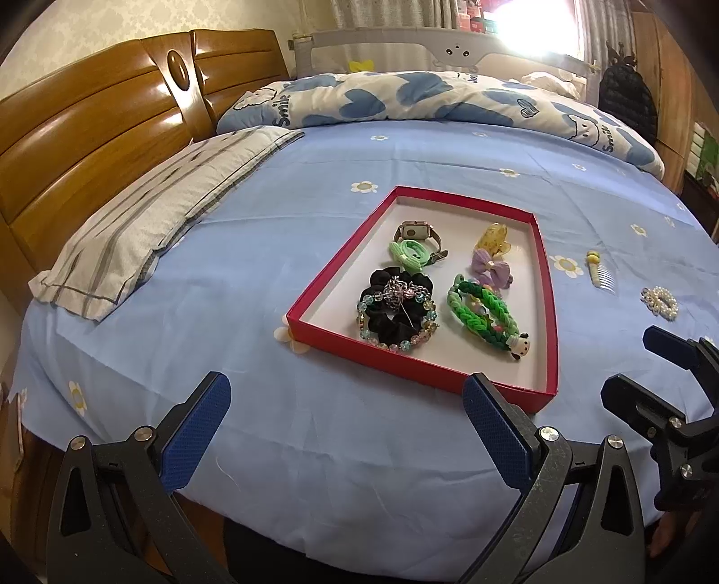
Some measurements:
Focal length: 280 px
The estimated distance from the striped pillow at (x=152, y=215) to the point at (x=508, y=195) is 61 cm.
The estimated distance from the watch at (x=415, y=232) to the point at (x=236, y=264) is 22 cm.
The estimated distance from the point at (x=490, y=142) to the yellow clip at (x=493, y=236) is 55 cm.
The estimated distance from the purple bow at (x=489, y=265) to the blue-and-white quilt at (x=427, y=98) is 80 cm.
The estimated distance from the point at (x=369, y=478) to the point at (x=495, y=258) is 27 cm.
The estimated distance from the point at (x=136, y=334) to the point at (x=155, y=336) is 4 cm.
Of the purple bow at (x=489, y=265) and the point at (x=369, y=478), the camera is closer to the point at (x=369, y=478).
